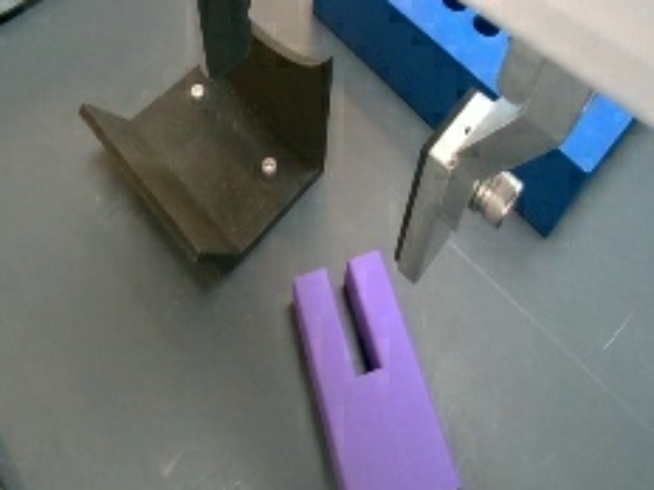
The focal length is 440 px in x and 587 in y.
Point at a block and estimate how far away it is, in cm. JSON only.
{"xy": [387, 443], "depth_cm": 20.7}
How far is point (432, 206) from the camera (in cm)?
12.0
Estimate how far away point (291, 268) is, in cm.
27.1
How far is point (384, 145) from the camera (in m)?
0.315
